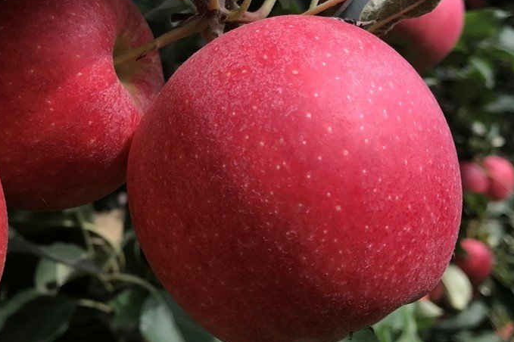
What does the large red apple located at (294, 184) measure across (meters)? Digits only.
0.08
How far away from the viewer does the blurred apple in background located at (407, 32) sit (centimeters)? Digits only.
39
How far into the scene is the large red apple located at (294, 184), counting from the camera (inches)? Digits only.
9
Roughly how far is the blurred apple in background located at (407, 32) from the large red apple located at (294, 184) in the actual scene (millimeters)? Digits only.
189
